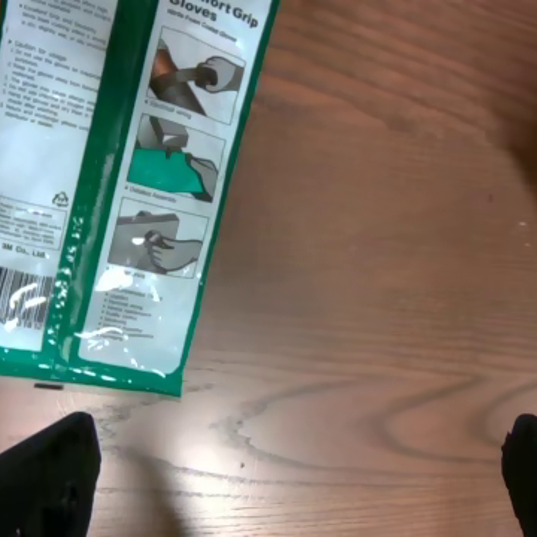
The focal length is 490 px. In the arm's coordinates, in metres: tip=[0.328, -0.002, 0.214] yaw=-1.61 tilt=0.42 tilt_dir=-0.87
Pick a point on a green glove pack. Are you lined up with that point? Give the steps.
Green glove pack: pixel (100, 179)
Going straight down, the gripper lands at: (186, 265)
Offset right in the image ≈ -0.045 m
Offset up in the image ≈ 0.050 m
Image right, in the arm's axes = (cos(yaw), sin(yaw)) = (cos(-1.61), sin(-1.61)) = (-0.039, -0.999)
Image up, in the arm's axes = (-sin(yaw), cos(yaw)) = (0.999, -0.039)
Move = offset right · image right + offset up · image up = -0.045 · (-0.039, -0.999) + 0.050 · (0.999, -0.039) = (0.052, 0.043) m
Target = tip + move = (0.328, -0.002) + (0.052, 0.043) = (0.380, 0.041) m
Length of the move = √(0.052² + 0.043²) = 0.067 m
Lined up (within 0.02 m)? 0.067 ≥ 0.02, so no
